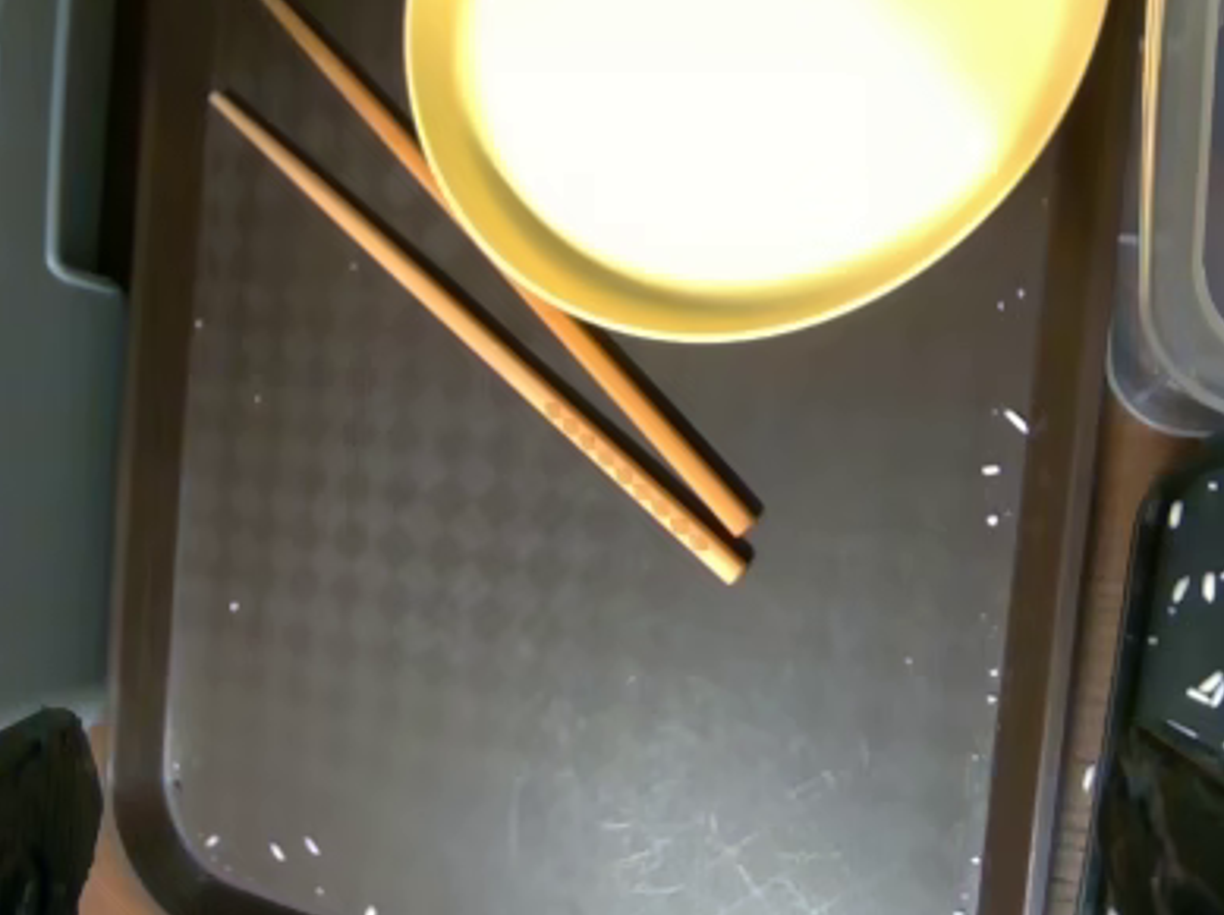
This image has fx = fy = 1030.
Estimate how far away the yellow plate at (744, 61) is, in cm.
27.6
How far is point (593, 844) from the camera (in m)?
0.298
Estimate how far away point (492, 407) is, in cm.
31.0
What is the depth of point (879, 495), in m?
0.264
